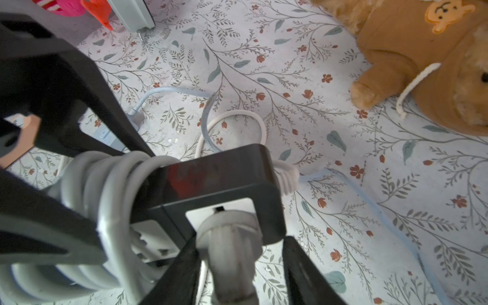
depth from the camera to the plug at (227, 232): 7.7 centimetres.
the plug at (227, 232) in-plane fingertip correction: 0.7 centimetres left, 2.2 centimetres up.
